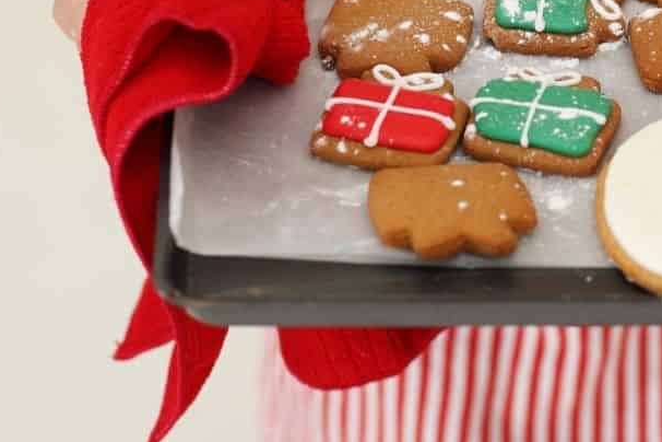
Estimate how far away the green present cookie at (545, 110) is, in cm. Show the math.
Endpoints: (475, 95), (607, 123)
Actual size ≈ 5.5 cm
Size in the image = √((607 - 475)² + (123 - 95)²) = 135 px
Focal length ≈ 1650 px
Depth = focal length × actual size / size in the image = 1650 × 5.5 / 135 = 67.2 cm
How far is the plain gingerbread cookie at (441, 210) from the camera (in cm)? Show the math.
Endpoints: (367, 213), (536, 207)
Actual size ≈ 6.3 cm
Size in the image = √((536 - 367)² + (213 - 207)²) = 169 px
Depth = focal length × actual size / size in the image = 1650 × 6.3 / 169 = 61.5 cm
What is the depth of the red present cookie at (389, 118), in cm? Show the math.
Endpoints: (319, 119), (467, 119)
Actual size ≈ 5.9 cm
Size in the image = 467 - 319 = 148 px
Depth = focal length × actual size / size in the image = 1650 × 5.9 / 148 = 65.8 cm
